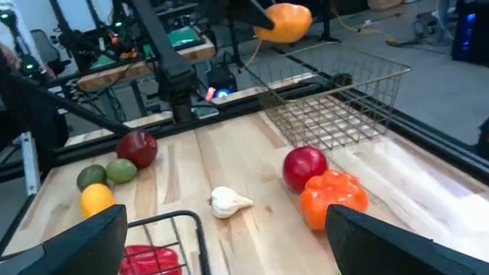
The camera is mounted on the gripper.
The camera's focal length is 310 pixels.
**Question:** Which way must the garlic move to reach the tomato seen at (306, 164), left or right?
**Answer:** right

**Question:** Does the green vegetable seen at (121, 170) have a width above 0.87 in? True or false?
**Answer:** True.

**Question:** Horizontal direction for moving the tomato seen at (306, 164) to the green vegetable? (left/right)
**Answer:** left

